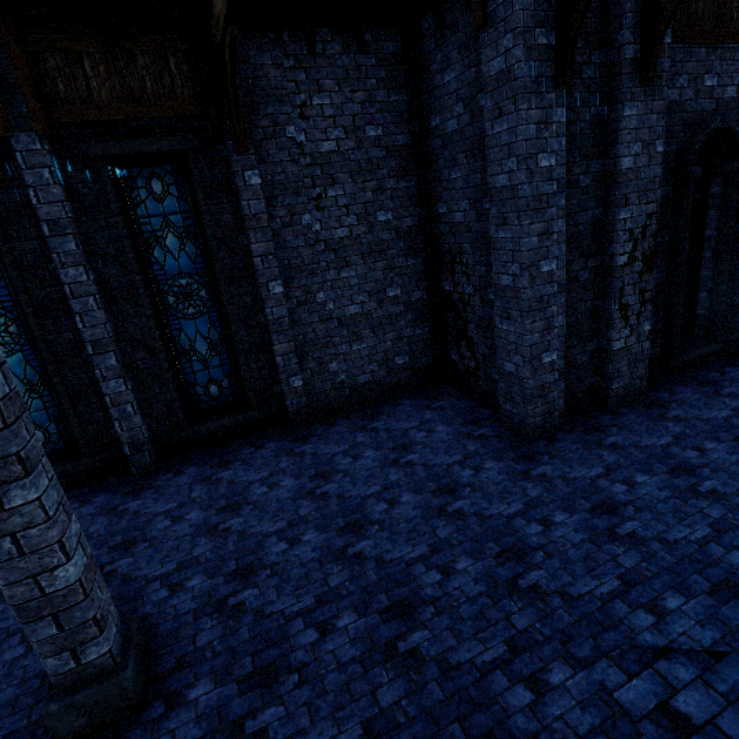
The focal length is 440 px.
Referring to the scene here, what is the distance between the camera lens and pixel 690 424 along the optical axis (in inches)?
287

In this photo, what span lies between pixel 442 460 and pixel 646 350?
14.3ft

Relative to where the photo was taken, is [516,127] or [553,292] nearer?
[516,127]

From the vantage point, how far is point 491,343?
8.23m

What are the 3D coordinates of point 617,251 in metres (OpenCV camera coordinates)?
(4.09, -1.96, 7.11)

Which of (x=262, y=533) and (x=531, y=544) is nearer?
(x=531, y=544)

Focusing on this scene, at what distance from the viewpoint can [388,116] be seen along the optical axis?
27.3 feet

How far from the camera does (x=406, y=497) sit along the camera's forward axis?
6.60 m

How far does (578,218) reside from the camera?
22.9ft

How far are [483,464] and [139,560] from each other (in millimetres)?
5194

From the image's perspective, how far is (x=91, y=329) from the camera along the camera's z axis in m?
7.42

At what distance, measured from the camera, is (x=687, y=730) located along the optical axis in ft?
11.3

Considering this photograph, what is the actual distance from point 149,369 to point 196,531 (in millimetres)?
3231

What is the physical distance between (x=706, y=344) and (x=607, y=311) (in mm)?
3078

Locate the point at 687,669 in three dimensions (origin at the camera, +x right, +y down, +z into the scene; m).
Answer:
(2.77, 2.61, 3.83)

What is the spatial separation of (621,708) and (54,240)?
9063 mm

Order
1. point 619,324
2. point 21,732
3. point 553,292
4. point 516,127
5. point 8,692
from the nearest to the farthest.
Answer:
1. point 21,732
2. point 8,692
3. point 516,127
4. point 553,292
5. point 619,324

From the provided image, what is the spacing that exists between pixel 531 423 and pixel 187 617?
5.66m

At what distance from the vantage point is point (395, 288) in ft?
30.7

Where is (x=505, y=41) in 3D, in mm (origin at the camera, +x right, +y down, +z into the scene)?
(1808, -4333, 5673)

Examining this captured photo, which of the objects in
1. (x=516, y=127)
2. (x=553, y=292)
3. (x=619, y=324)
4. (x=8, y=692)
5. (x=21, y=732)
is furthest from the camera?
(x=619, y=324)

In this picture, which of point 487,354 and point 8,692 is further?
point 487,354

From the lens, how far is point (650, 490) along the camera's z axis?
5.95 meters
